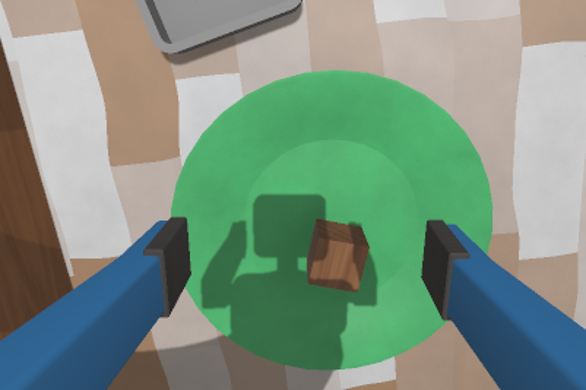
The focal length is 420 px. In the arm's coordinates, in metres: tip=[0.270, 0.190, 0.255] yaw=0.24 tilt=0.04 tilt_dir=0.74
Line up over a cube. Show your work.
Cube: pixel (336, 256)
Where the gripper would land: (299, 137)
Error right in the image ~ 0.027 m
Error up in the image ~ -0.079 m
Image right, in the arm's axes = (cos(yaw), sin(yaw)) = (cos(0.24), sin(0.24)) = (0.971, 0.238)
Image up, in the arm's axes = (-sin(yaw), cos(yaw)) = (-0.238, 0.971)
Move = error right * image right + error up * image up = 0.027 * (0.971, 0.238) + (-0.079) * (-0.238, 0.971) = (0.045, -0.070) m
New position = tip + move = (0.270, 0.190) + (0.045, -0.070) = (0.315, 0.120) m
Length of the move = sqrt(0.045**2 + (-0.070)**2) = 0.083 m
Already lined up (within 0.02 m)? 0.083 >= 0.02, so no
